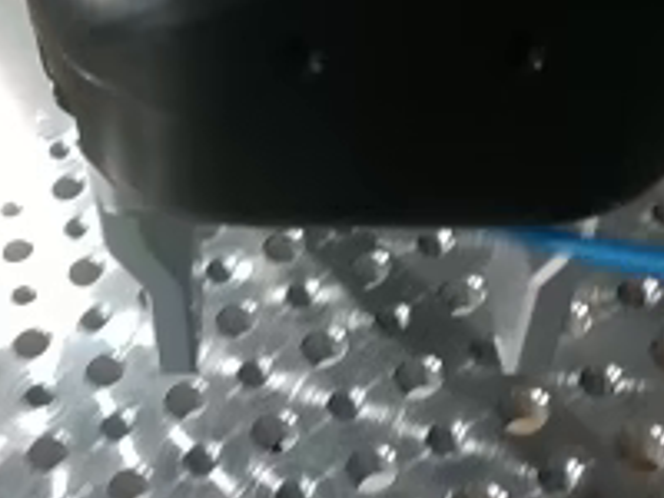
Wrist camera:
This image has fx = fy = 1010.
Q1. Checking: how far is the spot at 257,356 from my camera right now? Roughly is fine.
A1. 0.20 metres

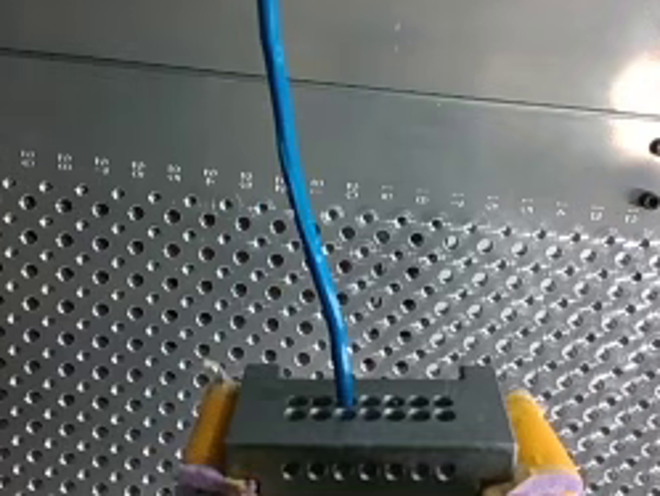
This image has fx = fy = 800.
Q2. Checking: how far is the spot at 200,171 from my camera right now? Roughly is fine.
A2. 0.45 metres

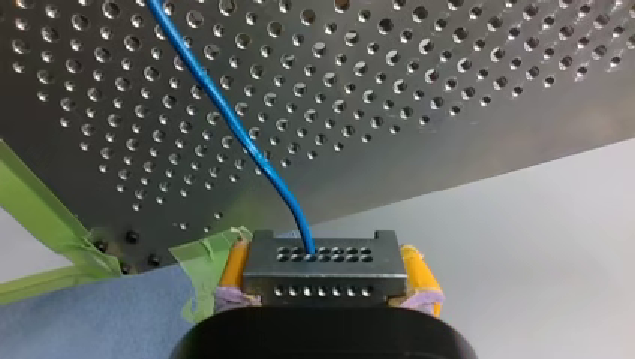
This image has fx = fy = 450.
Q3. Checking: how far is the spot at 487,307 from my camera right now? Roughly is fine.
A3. 0.56 metres

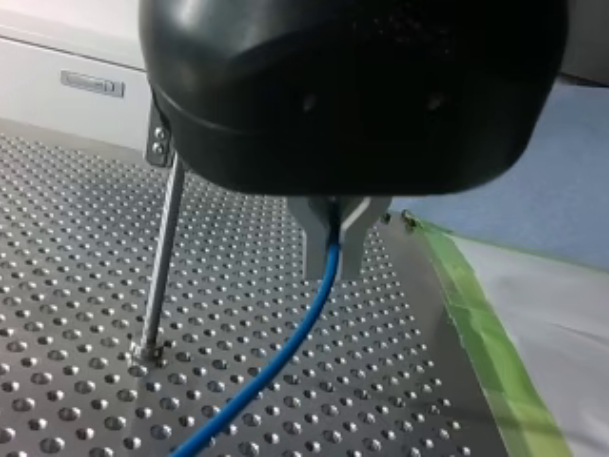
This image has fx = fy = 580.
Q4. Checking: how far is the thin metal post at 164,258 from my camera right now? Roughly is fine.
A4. 0.29 metres

